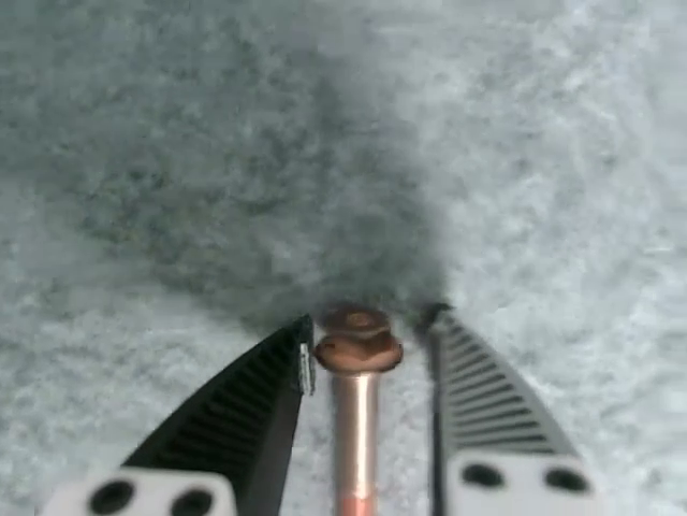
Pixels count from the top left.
Is point <547, 440> less than 5 in away from where the picture was taken?
Answer:
yes
What margin of depth does point <631, 426> have over point <346, 91>?
Answer:
0.9 in farther.
At what distance from the camera does the copper bolt located at <357, 355> appear?
Answer:
Looks like 3.8 in.
Give me the range from the camera to point <139, 63>.
Answer:
3.7 in, roughly.
Point <348, 74> closer than 8 in to the lens?
Answer:
yes
Range to point <15, 162>?
Answer:
About 3.9 in from the camera.
